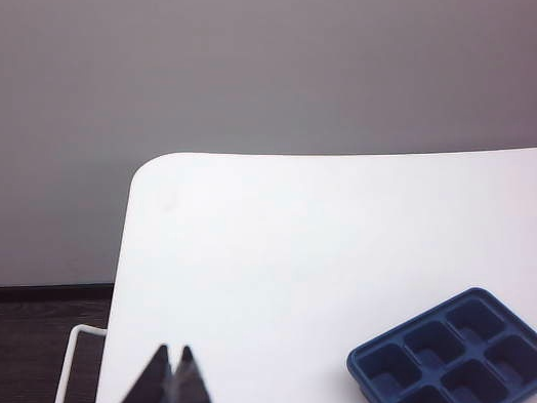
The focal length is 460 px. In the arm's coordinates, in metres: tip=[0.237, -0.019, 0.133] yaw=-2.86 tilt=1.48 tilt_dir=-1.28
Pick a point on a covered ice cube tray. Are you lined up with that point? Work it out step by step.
Covered ice cube tray: at (460, 362)
Going straight down, the gripper lands: below the image
Error right in the image ≈ 0.140 m
Error up in the image ≈ 0.112 m
Image right, in the arm's axes = (cos(yaw), sin(yaw)) = (cos(-2.86), sin(-2.86)) = (-0.961, -0.278)
Image up, in the arm's axes = (-sin(yaw), cos(yaw)) = (0.278, -0.961)
Move = error right × image right + error up × image up = 0.140 × (-0.961, -0.278) + 0.112 × (0.278, -0.961) = (-0.103, -0.147) m
Goal = tip + move = (0.237, -0.019) + (-0.103, -0.147) = (0.134, -0.166) m
Distance to move = √((-0.103)² + (-0.147)²) = 0.179 m
Lined up (within 0.02 m)? 0.179 ≥ 0.02, so no
